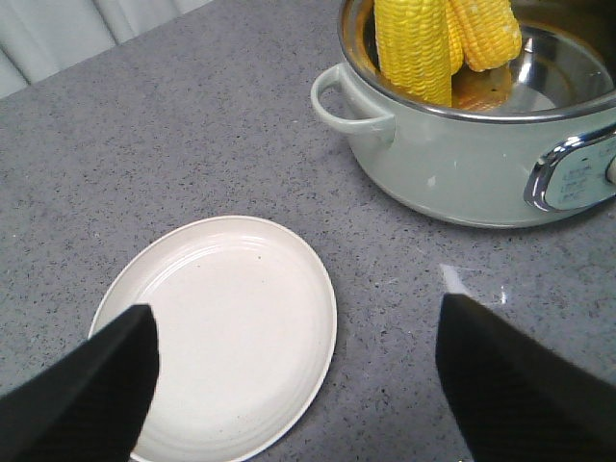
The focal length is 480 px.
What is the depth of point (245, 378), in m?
0.354
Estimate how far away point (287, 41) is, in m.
0.596
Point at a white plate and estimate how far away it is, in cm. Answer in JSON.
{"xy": [238, 293], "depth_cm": 39.6}
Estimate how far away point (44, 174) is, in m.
0.544
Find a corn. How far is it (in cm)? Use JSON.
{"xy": [411, 26], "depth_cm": 29.6}
